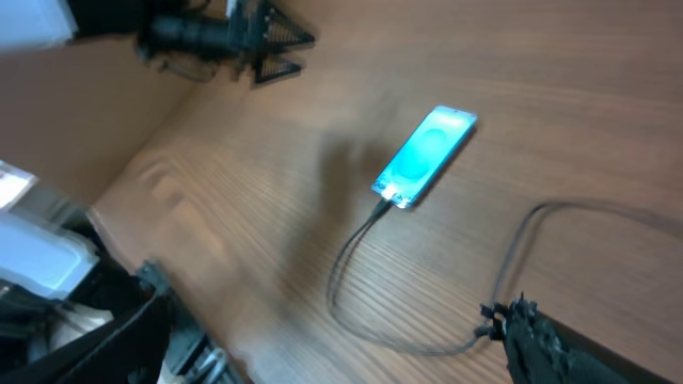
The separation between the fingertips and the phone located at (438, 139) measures 15.6 inches.
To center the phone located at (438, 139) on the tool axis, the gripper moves 5.1 inches right and 2.2 inches down.
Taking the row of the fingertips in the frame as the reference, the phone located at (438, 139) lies above it.
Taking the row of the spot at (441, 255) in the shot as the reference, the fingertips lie below it.
